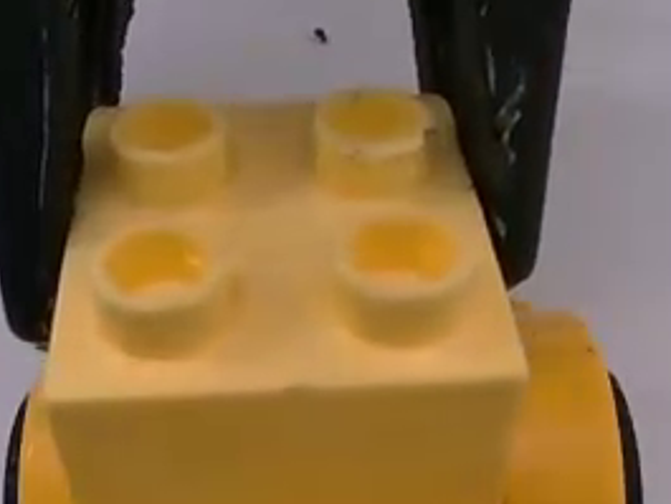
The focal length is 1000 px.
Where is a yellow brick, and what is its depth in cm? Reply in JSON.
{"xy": [287, 368], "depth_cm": 7.0}
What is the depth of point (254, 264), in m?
0.08
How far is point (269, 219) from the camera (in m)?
0.08
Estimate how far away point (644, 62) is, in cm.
18.0
